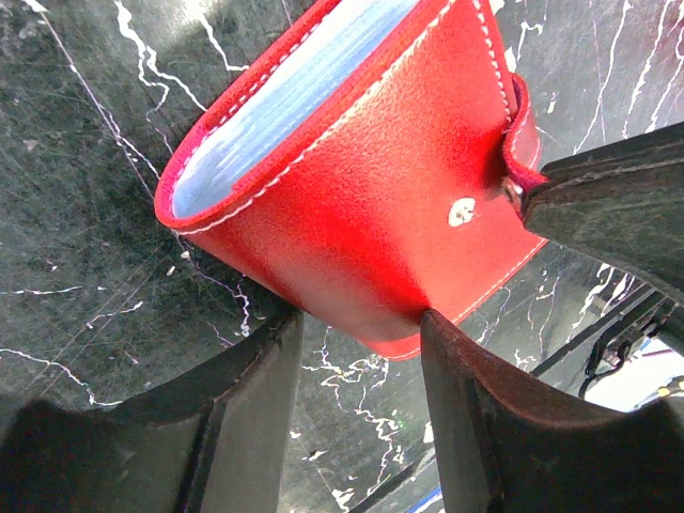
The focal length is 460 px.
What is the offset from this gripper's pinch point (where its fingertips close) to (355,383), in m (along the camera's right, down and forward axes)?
(0.001, 0.035, 0.049)

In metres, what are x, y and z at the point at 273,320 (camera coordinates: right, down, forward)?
(-0.019, 0.018, 0.130)

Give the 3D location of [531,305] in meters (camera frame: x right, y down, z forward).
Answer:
(0.107, 0.027, 0.254)

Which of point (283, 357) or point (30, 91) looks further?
point (283, 357)

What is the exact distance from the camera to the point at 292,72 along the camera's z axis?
0.093 meters

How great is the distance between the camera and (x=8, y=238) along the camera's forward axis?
9.2cm

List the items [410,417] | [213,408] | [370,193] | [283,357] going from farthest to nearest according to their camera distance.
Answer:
[410,417]
[283,357]
[370,193]
[213,408]

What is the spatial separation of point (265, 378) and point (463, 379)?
4.3 centimetres

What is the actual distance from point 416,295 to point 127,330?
79 millimetres

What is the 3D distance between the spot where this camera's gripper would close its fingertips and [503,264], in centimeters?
5.1

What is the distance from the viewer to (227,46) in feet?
0.305

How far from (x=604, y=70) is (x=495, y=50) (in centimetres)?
10.2

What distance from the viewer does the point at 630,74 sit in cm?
17.4

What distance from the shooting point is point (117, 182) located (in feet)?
0.318

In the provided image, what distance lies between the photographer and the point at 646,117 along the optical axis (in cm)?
20.1

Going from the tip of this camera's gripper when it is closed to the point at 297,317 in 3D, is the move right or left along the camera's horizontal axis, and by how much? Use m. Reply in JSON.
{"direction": "left", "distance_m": 0.019}

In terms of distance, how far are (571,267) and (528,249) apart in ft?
0.408

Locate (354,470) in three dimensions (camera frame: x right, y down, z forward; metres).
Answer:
(0.007, 0.119, 0.254)

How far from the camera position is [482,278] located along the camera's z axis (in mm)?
149

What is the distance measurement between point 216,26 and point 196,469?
3.07 inches

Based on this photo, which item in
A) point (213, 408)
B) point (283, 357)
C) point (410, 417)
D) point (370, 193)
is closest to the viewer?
point (213, 408)

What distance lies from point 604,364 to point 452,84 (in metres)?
0.416

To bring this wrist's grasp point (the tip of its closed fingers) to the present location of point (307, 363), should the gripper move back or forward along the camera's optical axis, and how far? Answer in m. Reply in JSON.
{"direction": "forward", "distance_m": 0.021}

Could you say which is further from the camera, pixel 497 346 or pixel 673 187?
pixel 497 346

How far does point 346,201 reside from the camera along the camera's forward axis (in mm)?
97

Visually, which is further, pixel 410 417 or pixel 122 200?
pixel 410 417

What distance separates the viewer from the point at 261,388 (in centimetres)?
9.9
